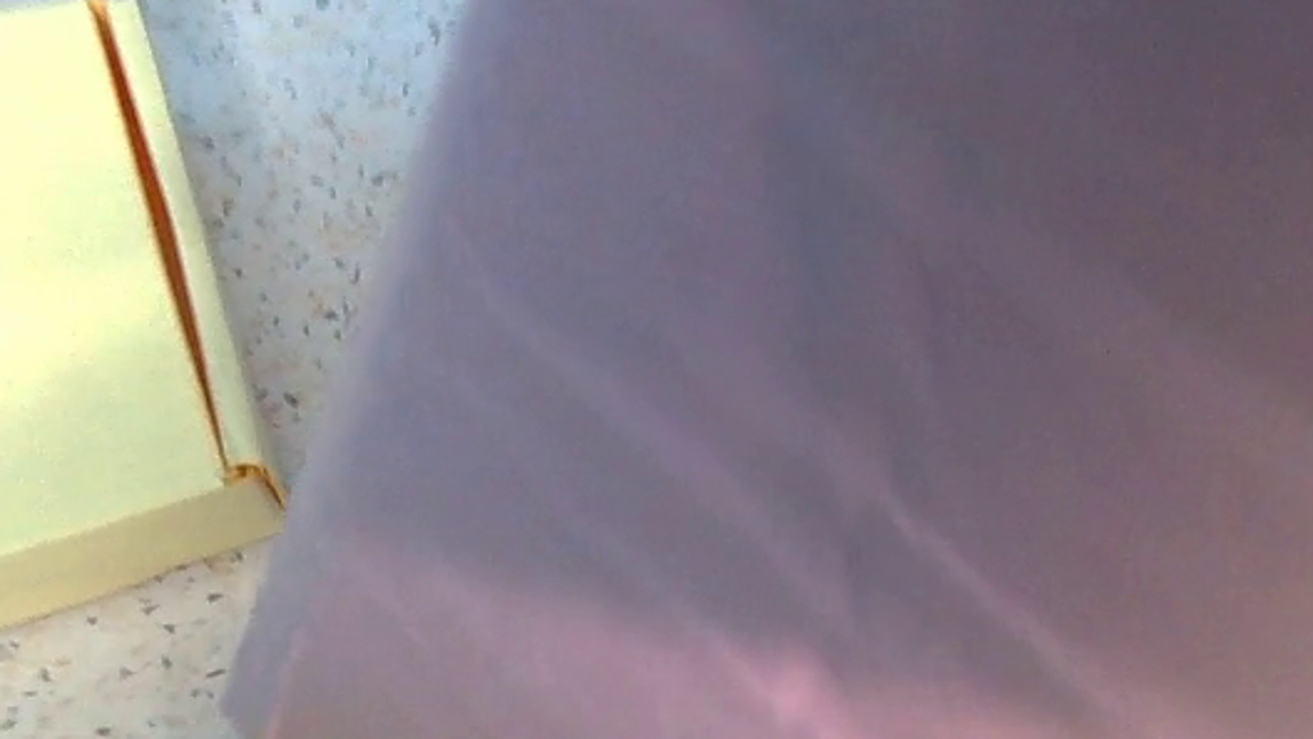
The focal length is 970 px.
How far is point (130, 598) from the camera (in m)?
0.193
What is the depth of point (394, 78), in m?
0.242
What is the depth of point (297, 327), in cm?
21.8
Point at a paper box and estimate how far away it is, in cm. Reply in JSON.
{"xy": [95, 449], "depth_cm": 16.1}
